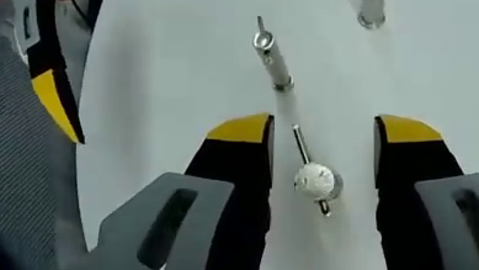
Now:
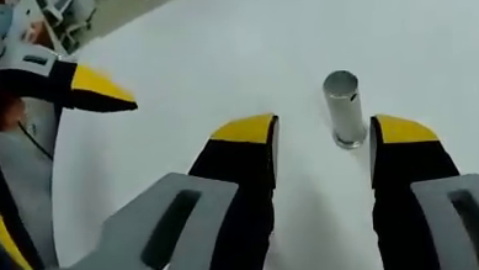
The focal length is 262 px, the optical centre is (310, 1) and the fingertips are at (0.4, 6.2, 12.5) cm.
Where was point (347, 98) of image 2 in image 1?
out of view
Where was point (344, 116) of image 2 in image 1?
out of view
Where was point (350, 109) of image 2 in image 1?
out of view
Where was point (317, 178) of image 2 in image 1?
[336, 60]
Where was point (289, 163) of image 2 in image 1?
[316, 47]
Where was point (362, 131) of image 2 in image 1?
[381, 16]
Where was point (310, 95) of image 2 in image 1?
out of view
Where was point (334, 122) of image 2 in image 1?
[362, 1]
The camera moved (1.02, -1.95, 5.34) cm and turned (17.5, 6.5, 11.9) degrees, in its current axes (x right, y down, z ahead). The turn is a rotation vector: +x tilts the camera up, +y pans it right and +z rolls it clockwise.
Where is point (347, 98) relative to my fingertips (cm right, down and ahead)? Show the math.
Same point in image 1: out of view, so can't triangulate
Estimated depth ≈ 13.2 cm
Right of the camera ≈ 2.0 cm
Down from the camera ≈ 5.2 cm
From the fingertips = (right, down, depth) - fingertips = (2.0, 5.2, 13.2) - (0.4, 6.2, 12.5) = (1.6, -1.0, 0.7) cm
Is that point where the fingertips would close? maybe
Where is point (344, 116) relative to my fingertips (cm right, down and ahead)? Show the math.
Same point in image 1: out of view, so can't triangulate
Estimated depth ≈ 14.3 cm
Right of the camera ≈ 2.0 cm
Down from the camera ≈ 6.8 cm
From the fingertips = (right, down, depth) - fingertips = (2.0, 6.8, 14.3) - (0.4, 6.2, 12.5) = (1.6, 0.6, 1.8) cm
Is that point where the fingertips would close? no
